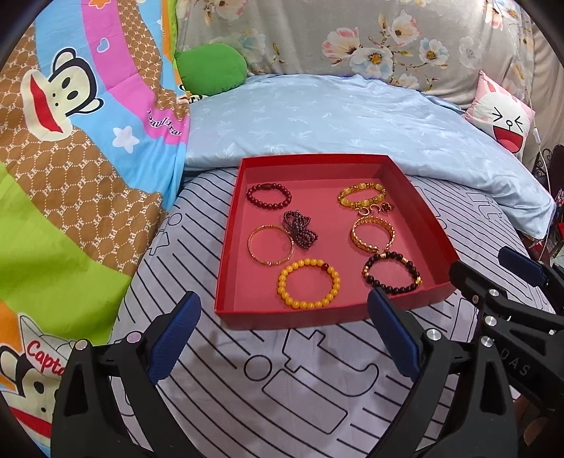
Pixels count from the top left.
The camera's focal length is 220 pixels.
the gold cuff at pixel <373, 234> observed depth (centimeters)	26.2
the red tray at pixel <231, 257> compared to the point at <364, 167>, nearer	red tray at pixel <231, 257>
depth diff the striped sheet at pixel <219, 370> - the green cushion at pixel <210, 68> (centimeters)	-51.7
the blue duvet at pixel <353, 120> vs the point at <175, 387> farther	blue duvet at pixel <353, 120>
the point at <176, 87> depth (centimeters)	54.6
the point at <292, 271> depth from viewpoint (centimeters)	23.2
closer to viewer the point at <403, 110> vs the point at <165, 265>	point at <165, 265>
